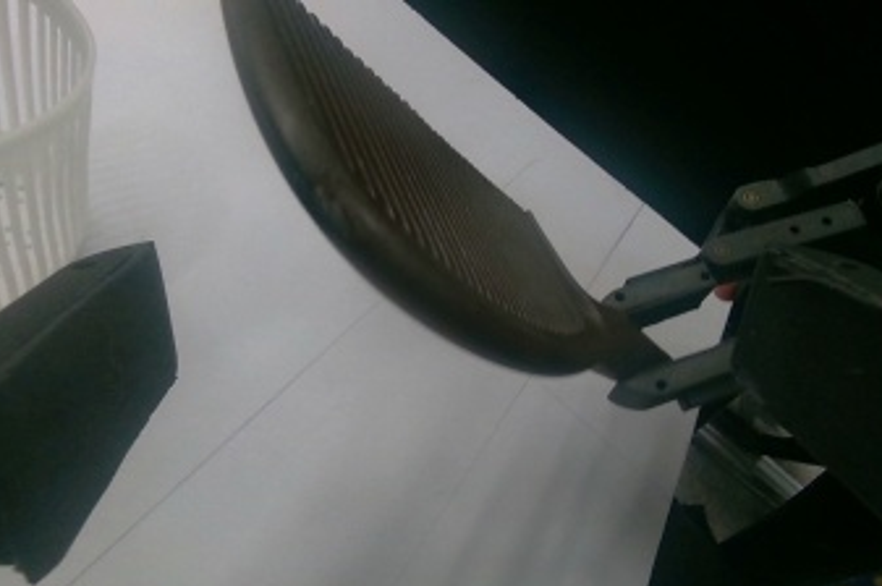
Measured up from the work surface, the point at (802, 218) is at 0.170 metres.
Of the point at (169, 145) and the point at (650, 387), the point at (650, 387) is higher.
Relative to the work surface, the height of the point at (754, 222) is 0.160 metres.
